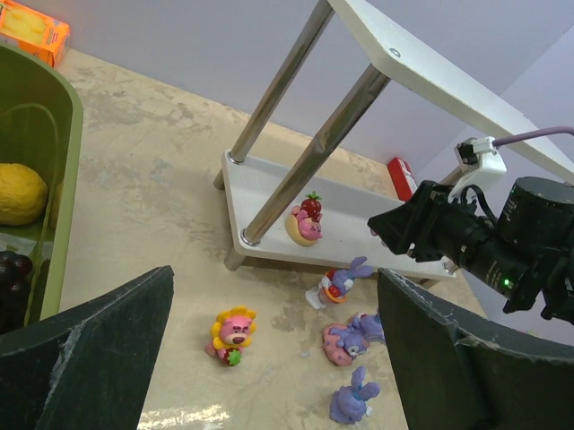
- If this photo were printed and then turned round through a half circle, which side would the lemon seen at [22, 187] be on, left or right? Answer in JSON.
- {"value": "right"}
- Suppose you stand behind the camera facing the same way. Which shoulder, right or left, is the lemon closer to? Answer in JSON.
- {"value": "left"}
